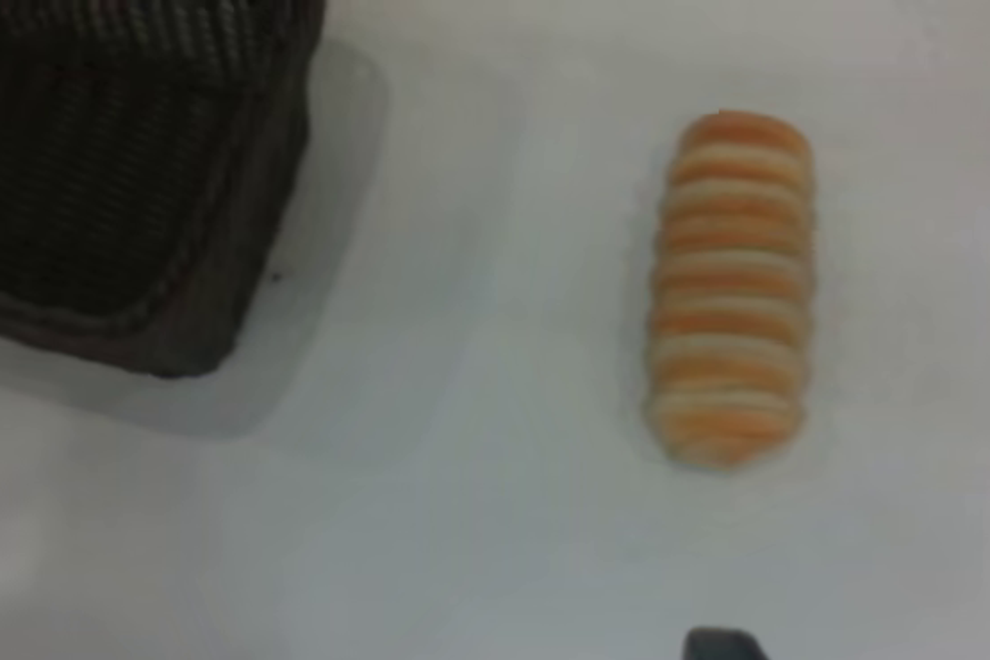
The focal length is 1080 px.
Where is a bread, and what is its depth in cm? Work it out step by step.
Position in the image: (734, 275)
Opposite edges: (721, 468), (743, 114)
Span in pixels = √((743 − 721)² + (468 − 114)²) = 355 px
Actual span ≈ 14.3 cm
Distance from the camera = focal length × actual span ÷ span in pixels = 1080 × 14.3 ÷ 355 = 43.5 cm
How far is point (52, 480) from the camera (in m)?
0.469
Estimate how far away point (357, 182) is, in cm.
49.9
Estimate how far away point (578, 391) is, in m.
0.454
